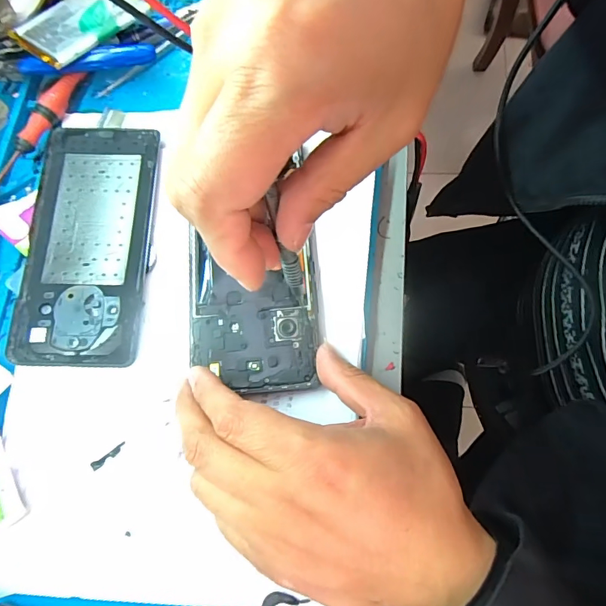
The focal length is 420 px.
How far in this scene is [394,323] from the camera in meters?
0.250

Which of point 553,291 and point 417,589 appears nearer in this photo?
point 417,589

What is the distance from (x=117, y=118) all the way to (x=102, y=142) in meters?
0.026

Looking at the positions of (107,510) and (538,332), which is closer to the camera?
(107,510)

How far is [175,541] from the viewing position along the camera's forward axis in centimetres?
22.4

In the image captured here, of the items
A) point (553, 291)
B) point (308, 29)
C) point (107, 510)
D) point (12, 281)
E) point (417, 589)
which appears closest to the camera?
point (308, 29)

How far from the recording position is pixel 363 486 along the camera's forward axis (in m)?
0.175

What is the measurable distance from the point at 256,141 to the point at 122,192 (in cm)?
20.1

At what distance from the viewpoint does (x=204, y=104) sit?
0.116 meters

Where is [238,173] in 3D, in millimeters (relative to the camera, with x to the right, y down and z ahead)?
(-17, -35, 114)

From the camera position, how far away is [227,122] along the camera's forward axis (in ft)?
0.361

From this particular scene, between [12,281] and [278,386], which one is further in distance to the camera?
[12,281]

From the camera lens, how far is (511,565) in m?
0.173

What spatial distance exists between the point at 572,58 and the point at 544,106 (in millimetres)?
37

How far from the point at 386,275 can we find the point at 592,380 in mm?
177

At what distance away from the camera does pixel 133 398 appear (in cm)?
24.6

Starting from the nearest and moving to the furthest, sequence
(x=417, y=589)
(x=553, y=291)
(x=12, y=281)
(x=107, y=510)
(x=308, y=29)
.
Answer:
(x=308, y=29) < (x=417, y=589) < (x=107, y=510) < (x=12, y=281) < (x=553, y=291)

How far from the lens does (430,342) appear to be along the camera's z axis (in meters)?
0.618

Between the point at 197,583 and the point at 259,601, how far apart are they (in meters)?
0.033

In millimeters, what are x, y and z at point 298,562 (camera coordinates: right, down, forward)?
(-2, 112, 182)

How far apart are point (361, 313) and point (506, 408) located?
0.744 feet

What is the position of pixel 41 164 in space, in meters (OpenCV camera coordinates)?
(-0.180, -0.095, 0.294)

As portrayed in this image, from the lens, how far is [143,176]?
0.926ft
